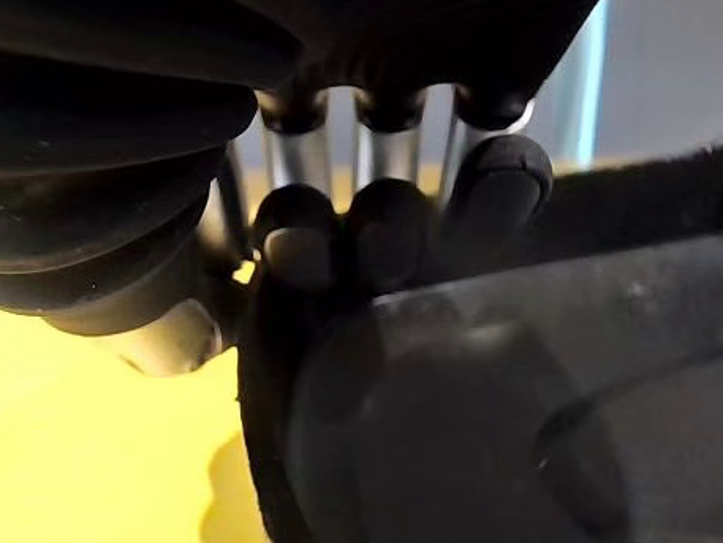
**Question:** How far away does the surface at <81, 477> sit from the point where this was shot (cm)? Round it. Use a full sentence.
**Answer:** The distance from the camera to the surface at <81, 477> is 12 cm.

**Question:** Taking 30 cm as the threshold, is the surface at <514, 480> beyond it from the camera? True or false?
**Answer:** false

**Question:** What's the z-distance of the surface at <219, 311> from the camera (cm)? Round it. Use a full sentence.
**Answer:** The distance between the lens and the surface at <219, 311> is 10 cm.

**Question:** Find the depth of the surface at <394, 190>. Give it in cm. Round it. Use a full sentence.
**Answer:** Along the camera's viewing axis, the surface at <394, 190> is 11 cm out.

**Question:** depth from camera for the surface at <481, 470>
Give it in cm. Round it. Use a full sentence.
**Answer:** The depth of the surface at <481, 470> is 12 cm.

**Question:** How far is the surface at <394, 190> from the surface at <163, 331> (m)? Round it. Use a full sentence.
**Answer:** The surface at <394, 190> and the surface at <163, 331> are 0.06 m apart.

